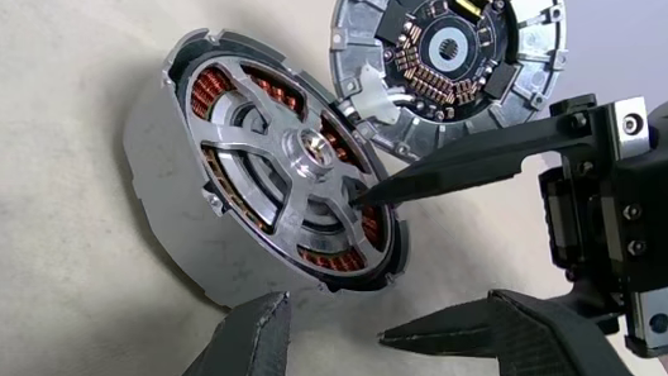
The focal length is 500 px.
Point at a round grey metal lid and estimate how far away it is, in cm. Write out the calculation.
Pixel: (448, 44)
Endpoints: (330, 59), (566, 59)
Apparent size = 566 − 330 = 236 px
Real size ≈ 8.3 cm
Distance = focal length × real size ÷ apparent size = 500 × 8.3 ÷ 236 = 17.6 cm
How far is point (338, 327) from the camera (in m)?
0.182
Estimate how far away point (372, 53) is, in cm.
17.9
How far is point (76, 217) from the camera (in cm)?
12.8
